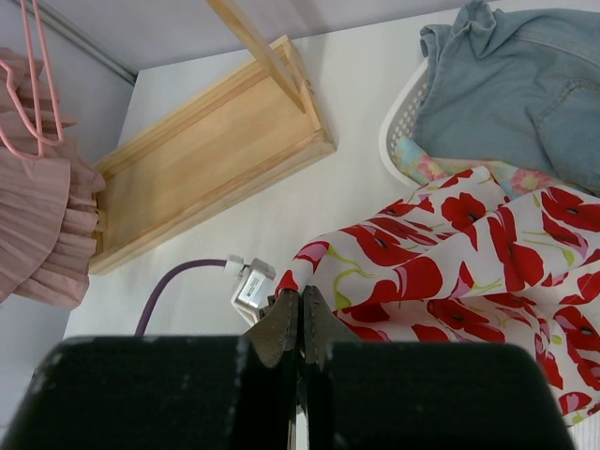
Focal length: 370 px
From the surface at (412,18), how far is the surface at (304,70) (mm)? ~196 mm
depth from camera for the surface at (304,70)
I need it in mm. About 648 mm from the camera.
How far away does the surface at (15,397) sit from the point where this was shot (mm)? Approximately 759 mm.
